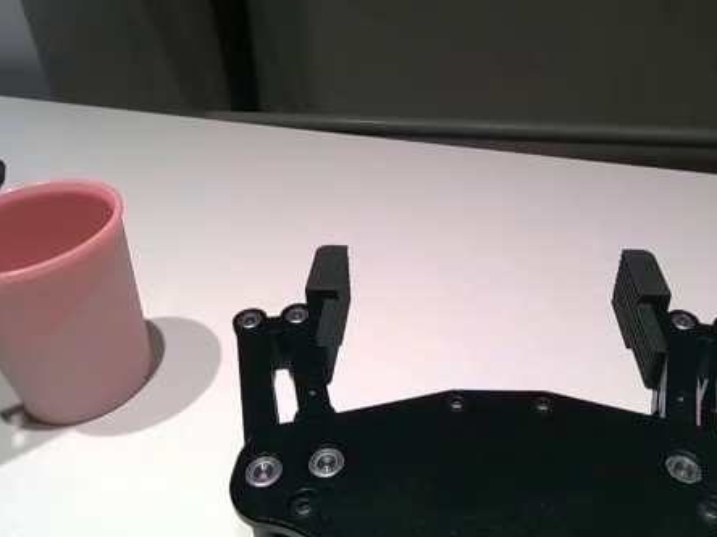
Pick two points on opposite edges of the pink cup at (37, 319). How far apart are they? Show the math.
Actual span ~ 9.8 cm
Opposite edges: (13, 190), (57, 422)
Span in pixels = sqrt((57 - 13)**2 + (422 - 190)**2) = 236 px
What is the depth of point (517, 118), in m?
0.98
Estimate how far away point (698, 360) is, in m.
0.14
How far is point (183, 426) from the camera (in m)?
0.26
